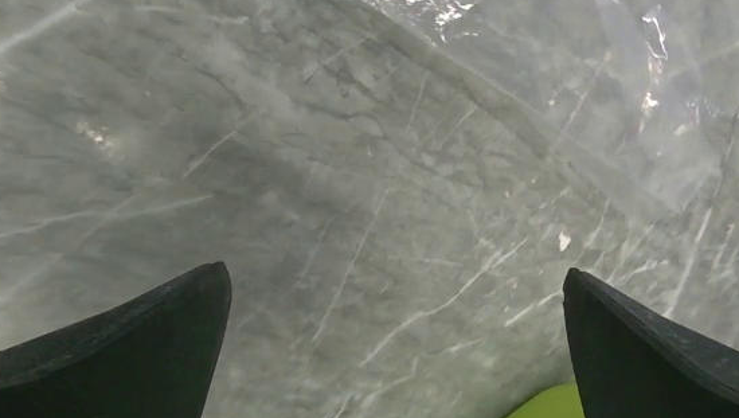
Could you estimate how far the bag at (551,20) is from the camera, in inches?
13.7 inches.
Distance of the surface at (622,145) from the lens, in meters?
0.396 meters.
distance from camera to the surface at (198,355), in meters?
0.133 meters.
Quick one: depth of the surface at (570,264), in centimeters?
38.8 centimeters.
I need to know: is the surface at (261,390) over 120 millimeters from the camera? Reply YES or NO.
YES.
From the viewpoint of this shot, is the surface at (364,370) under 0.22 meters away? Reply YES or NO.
NO.
